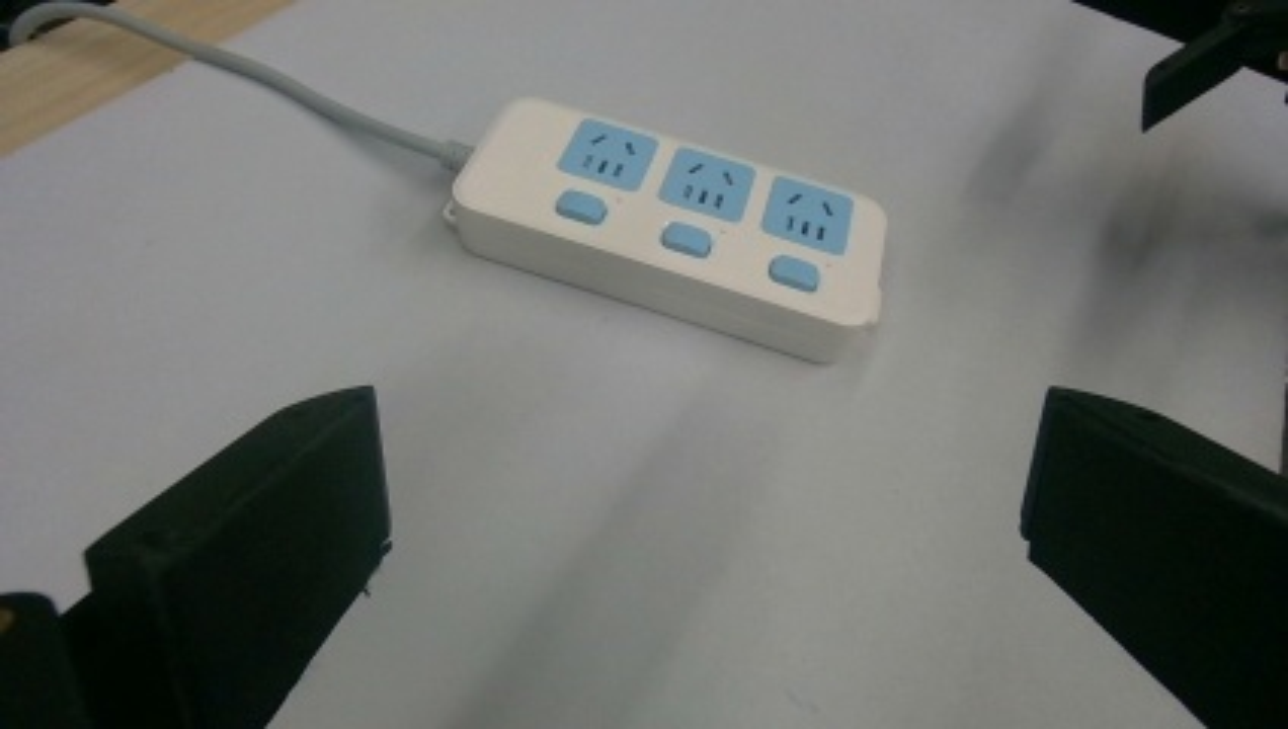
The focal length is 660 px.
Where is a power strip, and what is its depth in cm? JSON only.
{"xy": [703, 235], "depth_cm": 24.9}
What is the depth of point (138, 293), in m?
0.248
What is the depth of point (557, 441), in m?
0.235
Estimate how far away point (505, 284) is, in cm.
26.6
